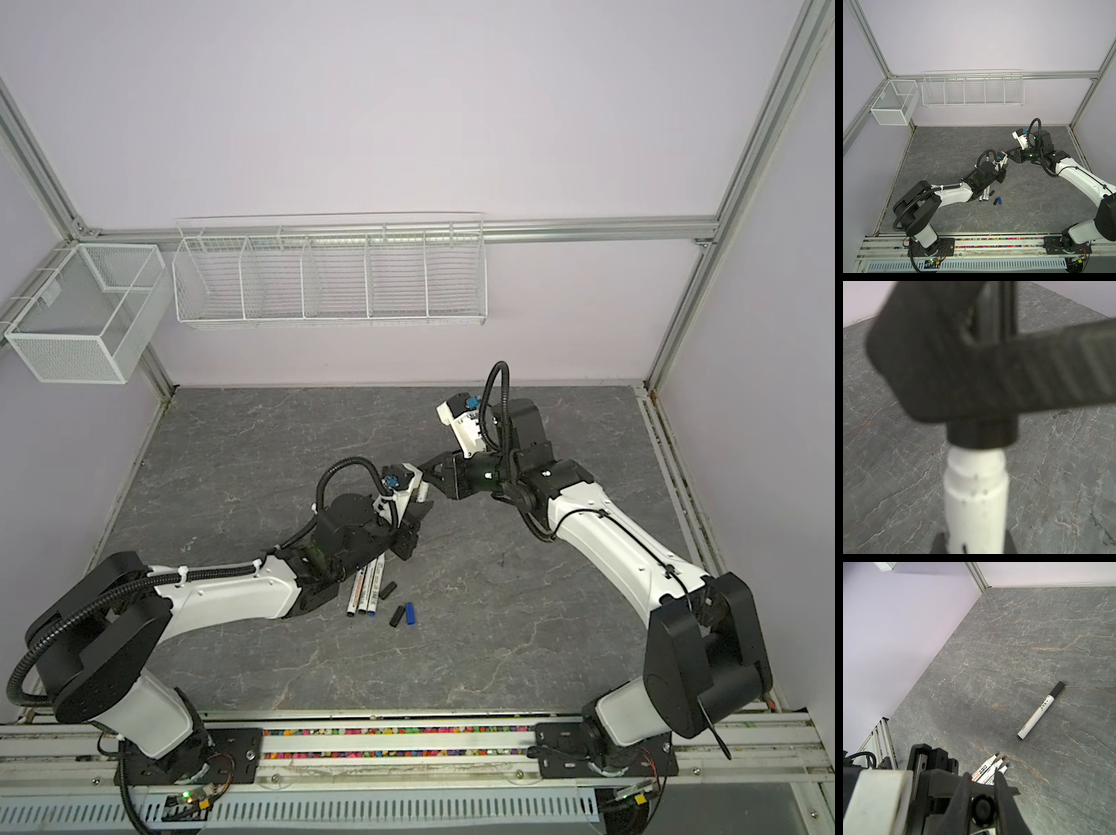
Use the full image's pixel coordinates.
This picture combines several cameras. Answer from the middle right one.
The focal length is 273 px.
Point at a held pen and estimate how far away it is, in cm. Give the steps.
Position in the image: (977, 553)
Opposite edges: (947, 533), (1005, 537)
Apparent size = sqrt((1005 - 947)**2 + (537 - 533)**2) = 58 px
Real size ~ 1.2 cm
Distance = focal length * real size / apparent size = 273 * 1.2 / 58 = 5.6 cm
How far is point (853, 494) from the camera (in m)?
0.26
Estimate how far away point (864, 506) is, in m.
0.26
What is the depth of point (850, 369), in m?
0.39
